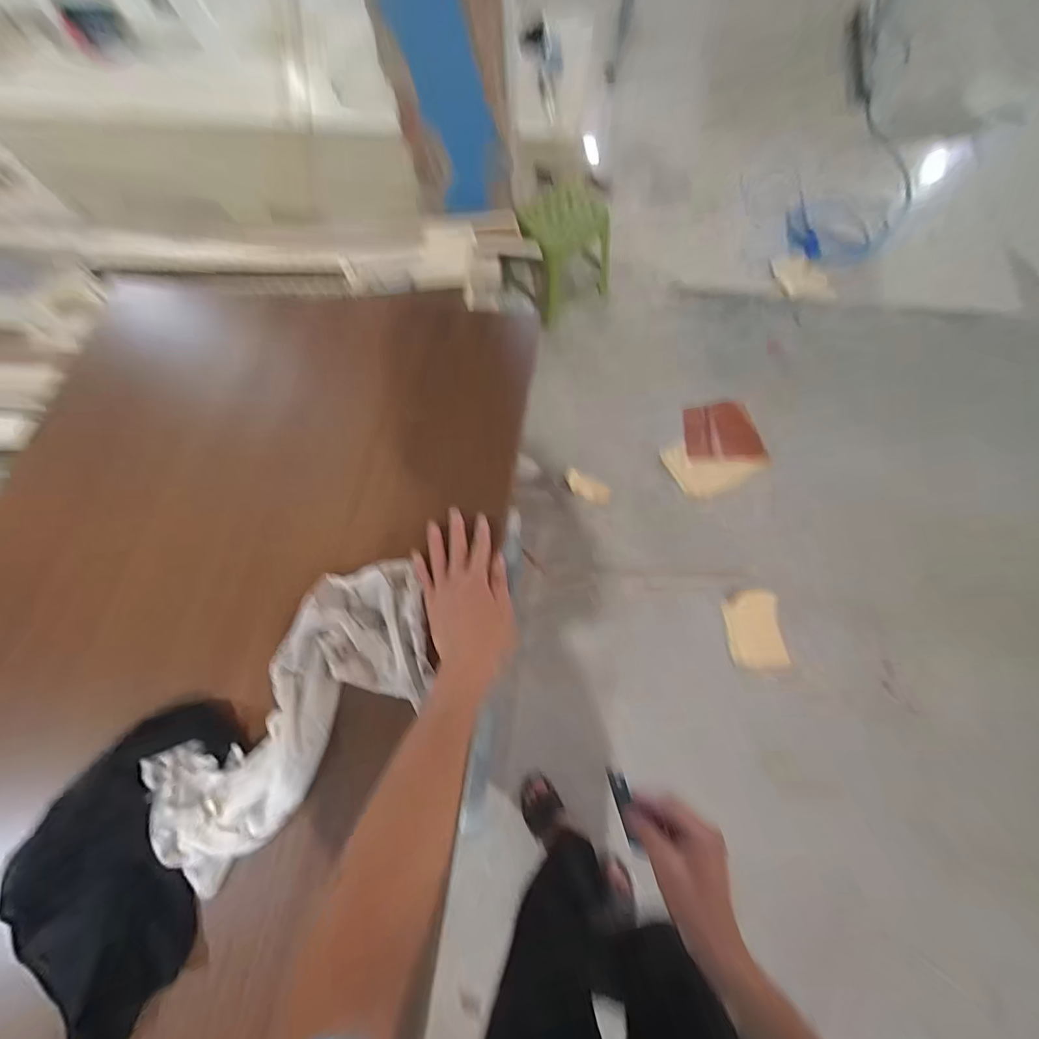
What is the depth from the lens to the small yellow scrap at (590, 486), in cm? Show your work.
Edges: (564, 476), (609, 499)
Physical size across the line of sight ≈ 17.4 cm
Apparent size = √((609 − 564)² + (499 − 476)²) = 51 px
Focal length ≈ 440 px
Distance from the camera = focal length × physical size ÷ apparent size = 440 × 17.4 ÷ 51 = 150.1 cm
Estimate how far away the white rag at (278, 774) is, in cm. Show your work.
Edges: (154, 853), (421, 586)
Physical size across the line of sight ≈ 40.7 cm
Apparent size = √((421 − 154)² + (853 − 586)²) = 378 px
Distance from the camera = focal length × physical size ÷ apparent size = 440 × 40.7 ÷ 378 = 47.4 cm
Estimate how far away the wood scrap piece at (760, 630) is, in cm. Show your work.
Edges: (746, 589), (764, 671)
Physical size across the line of sight ≈ 25.4 cm
Apparent size = √((764 − 746)² + (671 − 589)²) = 84 px
Distance from the camera = focal length × physical size ÷ apparent size = 440 × 25.4 ÷ 84 = 133.0 cm
